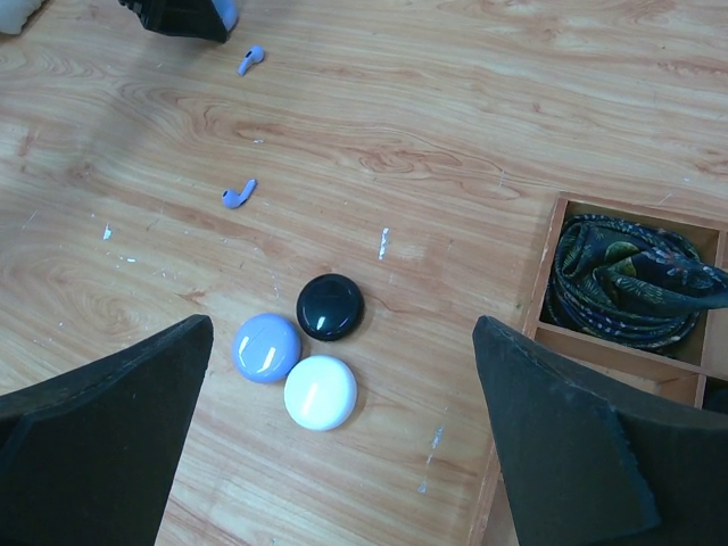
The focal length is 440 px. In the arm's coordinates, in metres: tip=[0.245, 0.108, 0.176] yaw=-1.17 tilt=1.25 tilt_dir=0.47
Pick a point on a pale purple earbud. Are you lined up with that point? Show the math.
Pale purple earbud: pixel (233, 199)
Spot straight below the gripper: (397, 387)
Gap right in the image ~ -0.132 m
Gap up in the image ~ 0.154 m
Image right, in the arm's axes = (cos(yaw), sin(yaw)) = (cos(-1.17), sin(-1.17)) = (0.390, -0.921)
Image up, in the arm's axes = (-sin(yaw), cos(yaw)) = (0.921, 0.390)
Move = gap right * image right + gap up * image up = -0.132 * (0.390, -0.921) + 0.154 * (0.921, 0.390) = (0.090, 0.182) m
New position = tip + move = (0.245, 0.108) + (0.090, 0.182) = (0.335, 0.290) m
Length of the move = sqrt(0.090**2 + 0.182**2) = 0.203 m
Lined up (within 0.02 m)? 0.203 >= 0.02, so no
